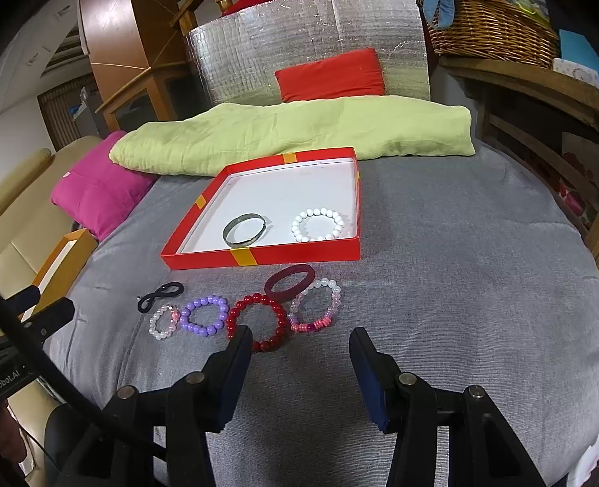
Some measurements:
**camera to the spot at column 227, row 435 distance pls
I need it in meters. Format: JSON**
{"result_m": 0.145}

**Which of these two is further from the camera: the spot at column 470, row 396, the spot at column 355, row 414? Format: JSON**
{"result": "spot at column 355, row 414"}

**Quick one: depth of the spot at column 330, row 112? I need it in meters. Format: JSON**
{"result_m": 0.488}

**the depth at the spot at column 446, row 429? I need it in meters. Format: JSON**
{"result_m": 0.114}

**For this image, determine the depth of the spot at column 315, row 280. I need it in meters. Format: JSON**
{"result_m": 0.242}

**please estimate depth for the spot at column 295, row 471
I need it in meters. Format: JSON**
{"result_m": 0.118}

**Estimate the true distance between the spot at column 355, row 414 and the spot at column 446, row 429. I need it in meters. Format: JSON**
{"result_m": 0.073}

